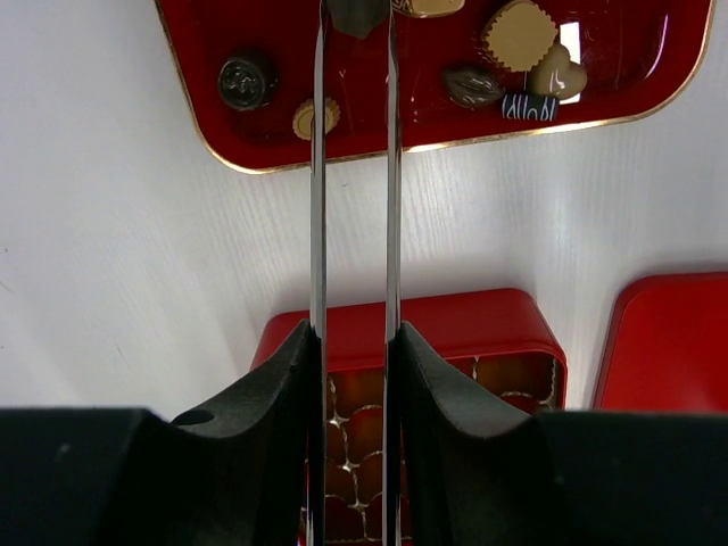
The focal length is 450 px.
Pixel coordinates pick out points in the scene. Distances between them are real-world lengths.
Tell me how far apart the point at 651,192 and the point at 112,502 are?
0.290m

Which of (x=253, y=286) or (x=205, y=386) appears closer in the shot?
(x=253, y=286)

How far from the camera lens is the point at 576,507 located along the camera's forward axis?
3.1 centimetres

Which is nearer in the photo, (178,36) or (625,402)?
(178,36)

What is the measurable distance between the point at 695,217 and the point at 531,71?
136 millimetres

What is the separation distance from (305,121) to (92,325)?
21.3 cm

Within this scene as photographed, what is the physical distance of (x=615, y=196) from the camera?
0.252m

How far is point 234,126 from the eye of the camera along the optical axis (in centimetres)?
23.4

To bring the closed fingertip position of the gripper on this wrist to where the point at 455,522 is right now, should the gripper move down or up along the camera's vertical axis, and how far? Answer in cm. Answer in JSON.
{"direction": "down", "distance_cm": 1.6}

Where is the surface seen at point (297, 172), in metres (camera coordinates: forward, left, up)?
(0.250, 0.038, 0.058)

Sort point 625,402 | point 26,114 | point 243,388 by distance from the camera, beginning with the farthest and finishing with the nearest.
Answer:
point 625,402 → point 26,114 → point 243,388

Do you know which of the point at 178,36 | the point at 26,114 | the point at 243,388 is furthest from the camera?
the point at 26,114

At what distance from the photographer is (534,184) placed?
0.250 meters

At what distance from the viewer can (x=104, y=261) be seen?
0.922ft

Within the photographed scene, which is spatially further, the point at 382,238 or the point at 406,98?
the point at 382,238

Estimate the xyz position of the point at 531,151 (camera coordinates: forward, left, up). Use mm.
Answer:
(241, -90, 67)

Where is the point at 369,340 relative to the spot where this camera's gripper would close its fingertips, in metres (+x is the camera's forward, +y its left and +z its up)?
(0.106, -0.006, -0.019)

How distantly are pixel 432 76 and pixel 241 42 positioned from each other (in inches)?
3.77

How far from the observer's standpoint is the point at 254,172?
9.03 inches

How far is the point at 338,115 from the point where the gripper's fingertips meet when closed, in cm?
12.7

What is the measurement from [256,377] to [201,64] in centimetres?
18.4

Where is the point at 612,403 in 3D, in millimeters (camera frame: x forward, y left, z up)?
(323, -181, -93)

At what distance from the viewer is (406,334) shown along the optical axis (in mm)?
125

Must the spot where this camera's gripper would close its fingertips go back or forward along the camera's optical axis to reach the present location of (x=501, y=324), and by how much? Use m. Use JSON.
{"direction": "forward", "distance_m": 0.100}

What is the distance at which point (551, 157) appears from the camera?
0.795 ft

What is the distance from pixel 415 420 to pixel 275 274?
0.213 meters

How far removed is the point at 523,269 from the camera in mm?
276
